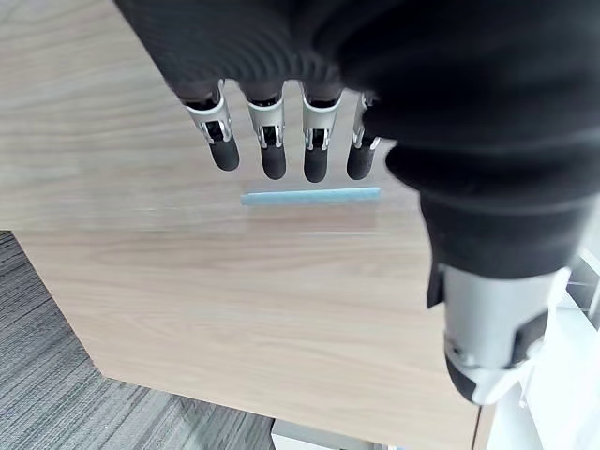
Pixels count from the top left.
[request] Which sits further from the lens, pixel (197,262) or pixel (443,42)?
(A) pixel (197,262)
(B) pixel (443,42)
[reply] A
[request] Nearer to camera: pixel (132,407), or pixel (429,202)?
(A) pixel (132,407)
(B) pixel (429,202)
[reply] B
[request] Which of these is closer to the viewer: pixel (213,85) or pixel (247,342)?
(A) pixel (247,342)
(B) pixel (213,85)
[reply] B
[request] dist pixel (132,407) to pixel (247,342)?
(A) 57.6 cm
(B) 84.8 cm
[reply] A
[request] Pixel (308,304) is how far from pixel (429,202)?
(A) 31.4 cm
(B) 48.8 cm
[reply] A
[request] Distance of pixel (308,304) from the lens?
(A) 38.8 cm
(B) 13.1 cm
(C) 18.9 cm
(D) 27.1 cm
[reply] A
